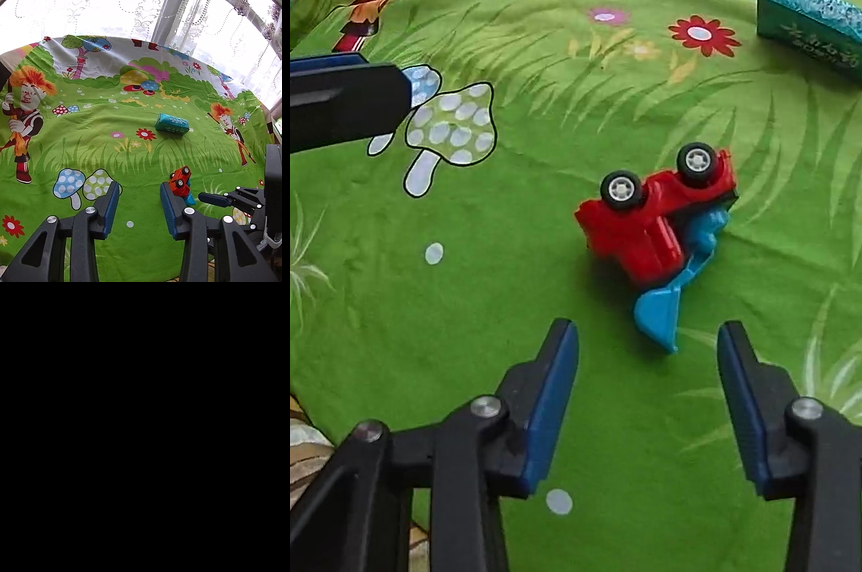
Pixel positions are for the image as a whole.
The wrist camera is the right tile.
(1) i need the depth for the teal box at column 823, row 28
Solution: 13.7 centimetres
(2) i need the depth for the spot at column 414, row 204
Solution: 18.3 centimetres
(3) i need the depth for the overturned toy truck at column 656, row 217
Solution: 12.4 centimetres
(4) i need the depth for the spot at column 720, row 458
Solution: 12.6 centimetres
